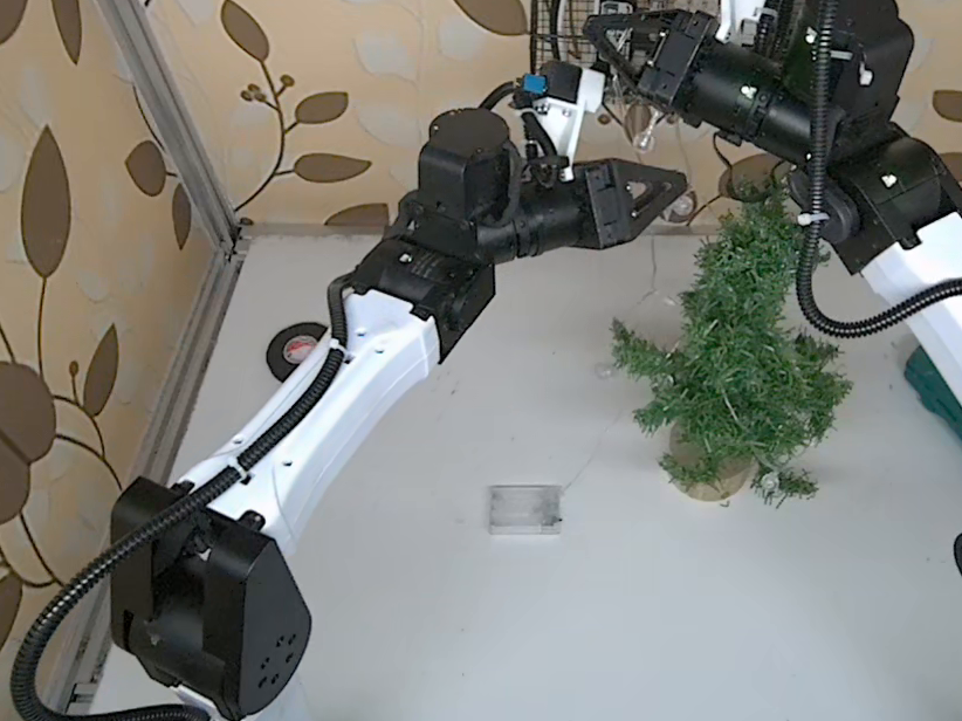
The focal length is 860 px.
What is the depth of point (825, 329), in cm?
52.7
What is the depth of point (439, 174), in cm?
58.3
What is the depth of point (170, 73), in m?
1.08
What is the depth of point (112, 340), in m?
1.01
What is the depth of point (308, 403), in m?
0.50
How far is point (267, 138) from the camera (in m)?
1.16
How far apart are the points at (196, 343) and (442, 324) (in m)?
0.73
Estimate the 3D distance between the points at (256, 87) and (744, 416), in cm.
74.5
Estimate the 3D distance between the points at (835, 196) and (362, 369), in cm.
31.5
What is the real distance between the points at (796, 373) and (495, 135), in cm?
35.4
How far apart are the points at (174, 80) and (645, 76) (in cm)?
76.9
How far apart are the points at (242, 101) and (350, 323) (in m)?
0.68
